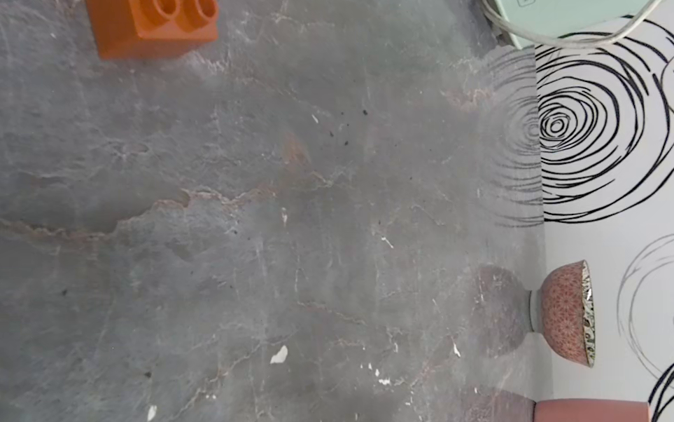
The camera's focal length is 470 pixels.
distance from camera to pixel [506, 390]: 494 millimeters
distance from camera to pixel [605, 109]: 803 millimeters
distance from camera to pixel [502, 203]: 547 millimeters
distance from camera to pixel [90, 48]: 125 millimeters
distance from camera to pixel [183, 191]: 151 millimeters
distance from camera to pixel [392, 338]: 281 millimeters
